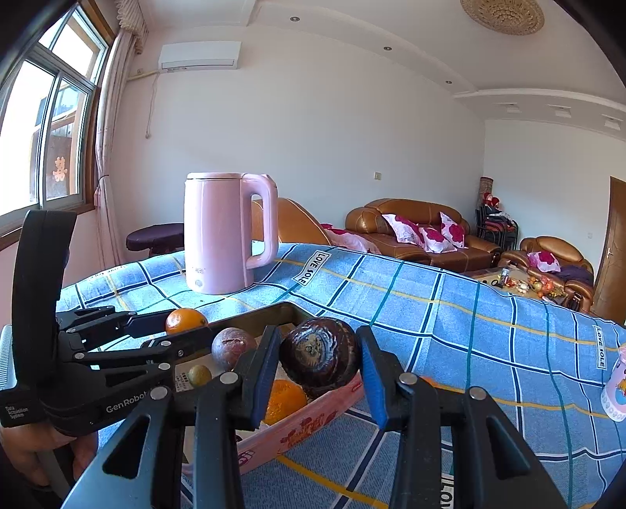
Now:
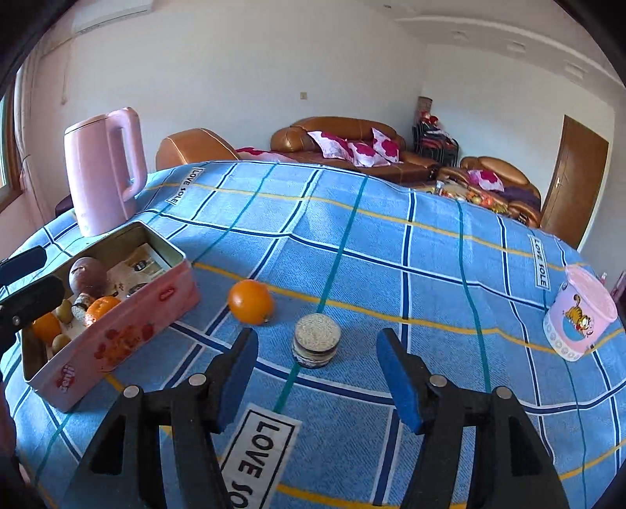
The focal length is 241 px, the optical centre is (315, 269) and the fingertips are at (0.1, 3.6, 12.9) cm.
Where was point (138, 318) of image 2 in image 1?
[330, 408]
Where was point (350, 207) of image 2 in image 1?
[471, 311]
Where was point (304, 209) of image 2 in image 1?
[436, 312]
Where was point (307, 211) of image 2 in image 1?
[439, 314]
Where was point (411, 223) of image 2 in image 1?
[514, 326]
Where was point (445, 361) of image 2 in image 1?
[543, 430]
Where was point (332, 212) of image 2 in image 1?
[459, 316]
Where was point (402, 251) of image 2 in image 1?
[509, 350]
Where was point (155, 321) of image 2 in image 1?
[339, 409]
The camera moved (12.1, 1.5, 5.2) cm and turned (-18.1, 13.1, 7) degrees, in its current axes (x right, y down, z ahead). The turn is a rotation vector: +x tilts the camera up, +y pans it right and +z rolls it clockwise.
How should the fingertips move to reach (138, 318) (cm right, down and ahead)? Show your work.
Same point in image 1: (330, 408)
Lens distortion: too large to triangulate
Depth by eye ≈ 15.1 cm
Right of the camera ≈ -14.2 cm
Down from the camera ≈ 3.9 cm
From the fingertips = (right, down, depth) − fingertips = (-14.2, 3.9, 15.1) − (0.1, 3.6, 12.9) = (-14.3, 0.3, 2.2) cm
Between the fingers? no
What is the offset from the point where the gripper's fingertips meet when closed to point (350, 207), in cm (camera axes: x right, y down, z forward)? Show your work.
Same point in image 1: (471, 311)
Lens distortion: too large to triangulate
Depth by eye ≈ 32.1 cm
Right of the camera ≈ 4.8 cm
Down from the camera ≈ -8.6 cm
From the fingertips = (right, down, depth) − fingertips = (4.8, -8.6, 32.1) − (0.1, 3.6, 12.9) = (4.7, -12.2, 19.2) cm
Between the fingers? no
